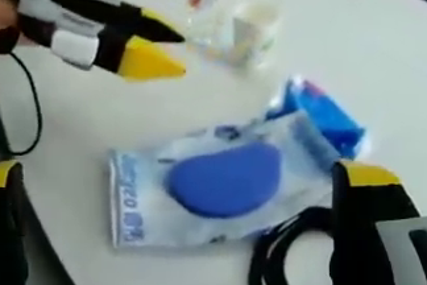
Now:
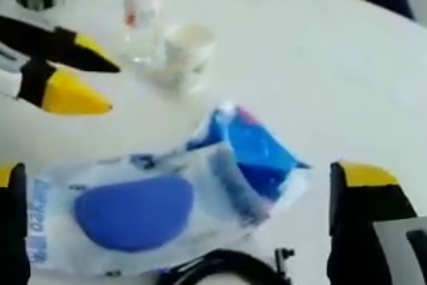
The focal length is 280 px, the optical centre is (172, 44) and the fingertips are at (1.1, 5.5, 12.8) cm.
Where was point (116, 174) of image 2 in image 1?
[203, 146]
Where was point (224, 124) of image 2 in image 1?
[297, 95]
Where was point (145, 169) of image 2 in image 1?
[230, 139]
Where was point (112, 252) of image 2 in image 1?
[211, 220]
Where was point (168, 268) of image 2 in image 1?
[268, 228]
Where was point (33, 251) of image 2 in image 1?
[129, 228]
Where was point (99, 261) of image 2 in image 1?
[200, 230]
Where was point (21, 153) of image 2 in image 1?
[99, 131]
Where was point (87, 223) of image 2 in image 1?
[182, 195]
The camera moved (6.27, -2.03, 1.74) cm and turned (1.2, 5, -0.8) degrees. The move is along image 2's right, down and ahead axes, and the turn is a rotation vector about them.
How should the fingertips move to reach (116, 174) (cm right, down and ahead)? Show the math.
Same point in image 1: (203, 146)
Lens distortion: too large to triangulate
Depth by eye ≈ 25.7 cm
Right of the camera ≈ -5.6 cm
Down from the camera ≈ 13.1 cm
Offset = (right, down, depth) - fingertips = (-5.6, 13.1, 25.7) - (1.1, 5.5, 12.8) = (-6.7, 7.6, 12.9) cm
Between the fingers? no
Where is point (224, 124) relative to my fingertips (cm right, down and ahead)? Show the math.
Same point in image 1: (297, 95)
Lens distortion: too large to triangulate
Depth by eye ≈ 29.7 cm
Right of the camera ≈ 5.8 cm
Down from the camera ≈ 8.8 cm
Offset = (right, down, depth) - fingertips = (5.8, 8.8, 29.7) - (1.1, 5.5, 12.8) = (4.7, 3.3, 16.9) cm
Between the fingers? no
